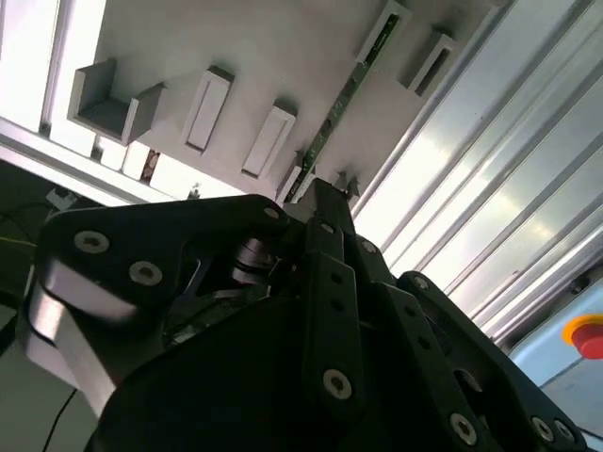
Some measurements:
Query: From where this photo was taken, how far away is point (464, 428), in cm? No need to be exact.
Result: About 7cm.
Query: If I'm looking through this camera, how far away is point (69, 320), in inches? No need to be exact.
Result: About 3in.
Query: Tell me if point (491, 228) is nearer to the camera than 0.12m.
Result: No.
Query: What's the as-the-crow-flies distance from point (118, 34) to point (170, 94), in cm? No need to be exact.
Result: About 5cm.
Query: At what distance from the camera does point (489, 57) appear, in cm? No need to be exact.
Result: About 24cm.
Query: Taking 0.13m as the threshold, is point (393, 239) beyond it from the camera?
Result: Yes.
